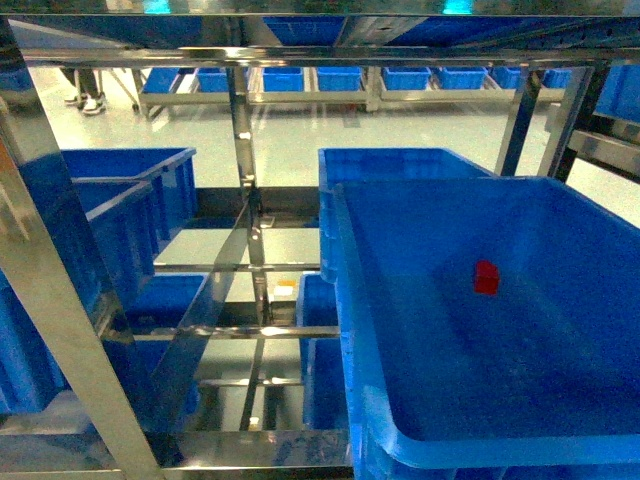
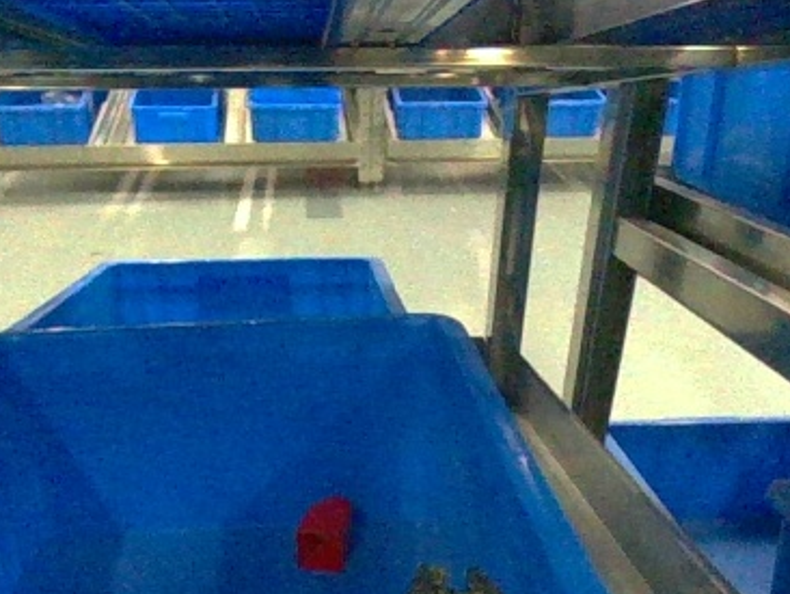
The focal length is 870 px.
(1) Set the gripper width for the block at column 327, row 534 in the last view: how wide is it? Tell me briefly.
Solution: For the block at column 327, row 534 in the last view, the width is 0.040 metres.
